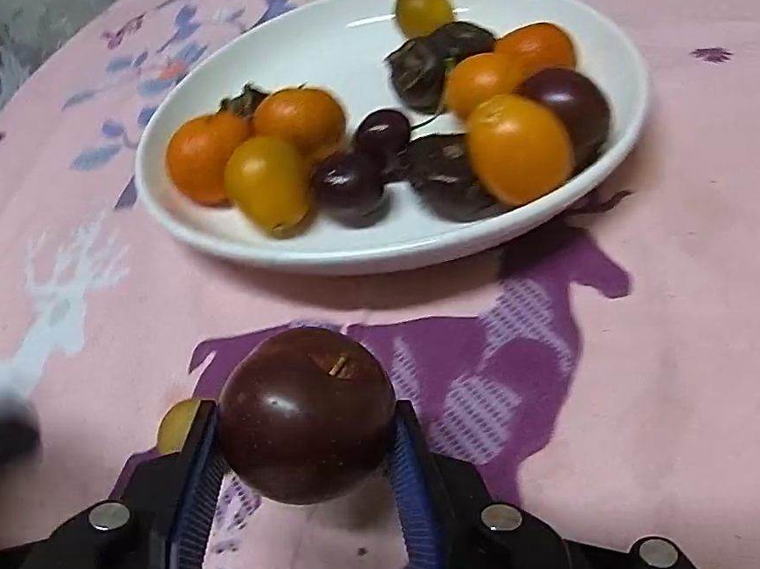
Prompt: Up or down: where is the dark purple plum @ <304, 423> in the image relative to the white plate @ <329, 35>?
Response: down

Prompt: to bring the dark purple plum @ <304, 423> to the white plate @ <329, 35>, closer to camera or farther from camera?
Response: farther

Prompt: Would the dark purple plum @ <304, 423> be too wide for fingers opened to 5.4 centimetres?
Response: no

